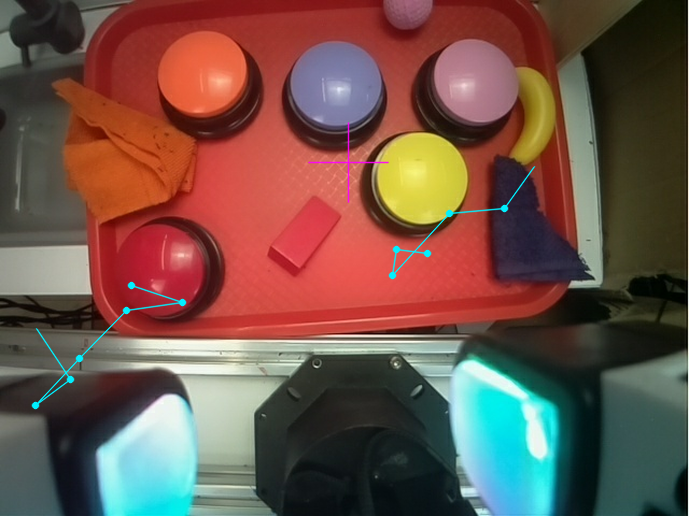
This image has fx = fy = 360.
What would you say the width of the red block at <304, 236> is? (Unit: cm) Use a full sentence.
The span of the red block at <304, 236> from edge to edge is 3.0 cm.
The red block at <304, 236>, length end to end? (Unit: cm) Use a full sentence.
In real life, the red block at <304, 236> is about 6.3 cm long.
